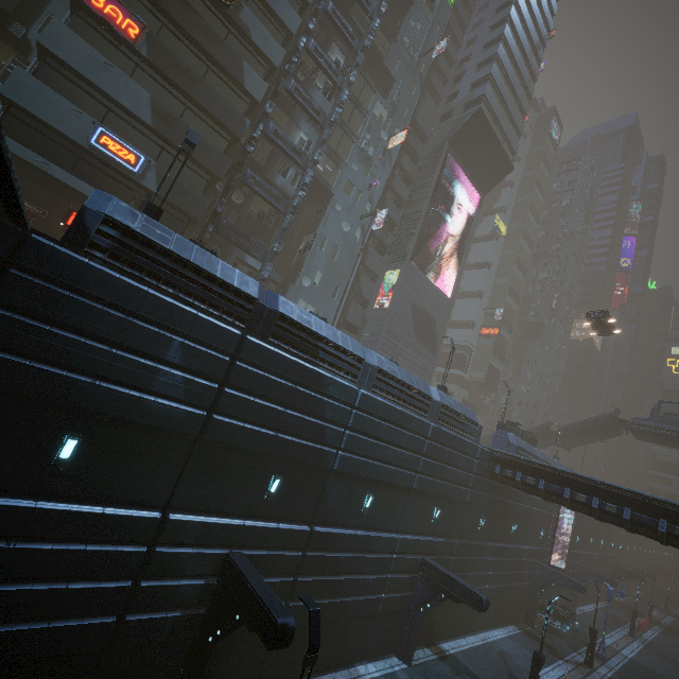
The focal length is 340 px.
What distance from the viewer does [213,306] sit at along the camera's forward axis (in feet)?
37.9

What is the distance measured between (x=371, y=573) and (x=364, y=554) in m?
1.49

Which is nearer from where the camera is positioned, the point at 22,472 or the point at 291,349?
the point at 22,472

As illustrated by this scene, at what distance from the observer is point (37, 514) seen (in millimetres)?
8375

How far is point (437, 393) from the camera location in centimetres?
2052

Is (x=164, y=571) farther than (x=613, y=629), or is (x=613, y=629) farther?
(x=613, y=629)

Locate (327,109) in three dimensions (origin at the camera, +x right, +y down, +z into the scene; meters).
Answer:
(-1.03, -19.37, 28.62)

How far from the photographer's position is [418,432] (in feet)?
59.3

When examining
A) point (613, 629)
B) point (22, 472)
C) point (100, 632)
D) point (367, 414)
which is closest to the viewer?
point (22, 472)

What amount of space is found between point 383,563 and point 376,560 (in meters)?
0.67

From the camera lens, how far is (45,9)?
17.3 meters

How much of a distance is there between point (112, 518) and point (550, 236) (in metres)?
89.8

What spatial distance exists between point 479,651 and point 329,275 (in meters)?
28.2

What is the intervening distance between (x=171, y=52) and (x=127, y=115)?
4419mm

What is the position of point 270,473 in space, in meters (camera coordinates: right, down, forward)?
(-2.60, 5.02, 12.70)

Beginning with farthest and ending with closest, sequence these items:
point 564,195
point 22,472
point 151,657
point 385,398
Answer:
point 564,195, point 385,398, point 151,657, point 22,472

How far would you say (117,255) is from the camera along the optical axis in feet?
32.0

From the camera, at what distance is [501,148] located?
38.7m

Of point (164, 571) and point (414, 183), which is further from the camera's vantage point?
point (414, 183)

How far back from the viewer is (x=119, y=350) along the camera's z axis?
9.37 m

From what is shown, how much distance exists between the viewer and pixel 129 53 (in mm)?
17438

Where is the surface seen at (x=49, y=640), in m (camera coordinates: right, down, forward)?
(-7.39, 7.66, 8.64)

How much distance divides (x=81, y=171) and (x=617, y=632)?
5915 centimetres
